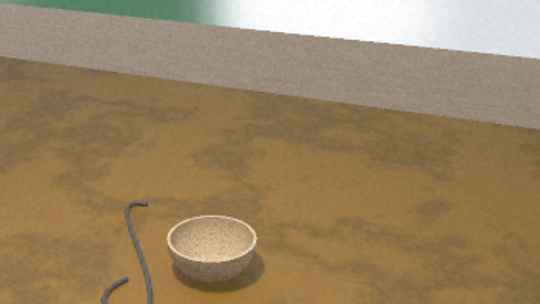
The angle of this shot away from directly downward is 67 degrees.
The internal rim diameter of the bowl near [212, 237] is 0.093 meters.
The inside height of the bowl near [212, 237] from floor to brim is 0.039 meters.
